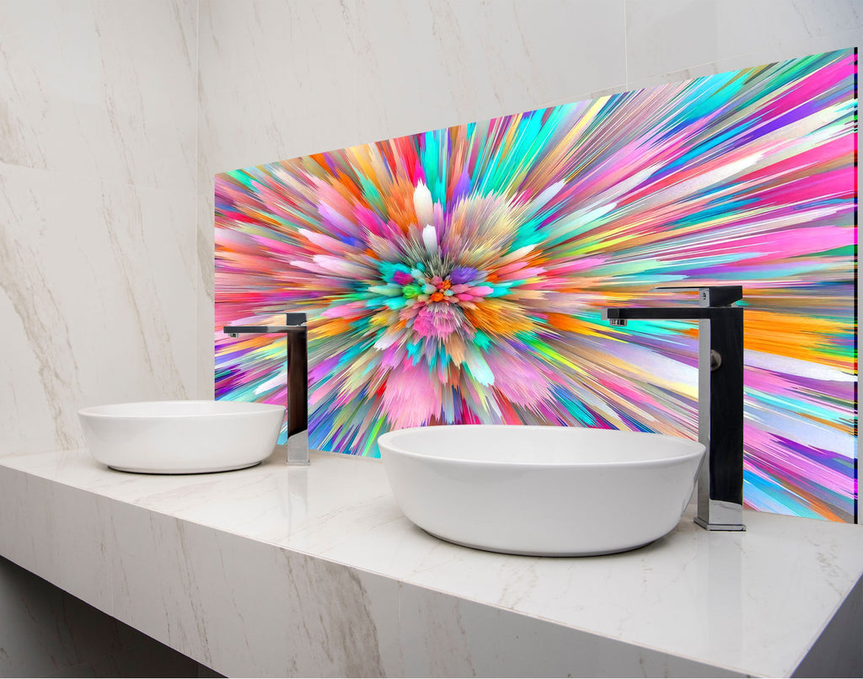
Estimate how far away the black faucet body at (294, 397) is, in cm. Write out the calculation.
Opposite edges: (287, 313), (291, 464)
Physical size ≈ 34.2 cm
Size in pixels = √((291 - 287)² + (464 - 313)²) = 151 px
Focal length ≈ 650 px
Depth = focal length × physical size / size in pixels = 650 × 34.2 / 151 = 147.2 cm
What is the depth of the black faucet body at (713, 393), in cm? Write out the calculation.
Opposite edges: (708, 285), (710, 530)
Physical size ≈ 36.1 cm
Size in pixels = √((710 - 708)² + (530 - 285)²) = 245 px
Depth = focal length × physical size / size in pixels = 650 × 36.1 / 245 = 95.8 cm
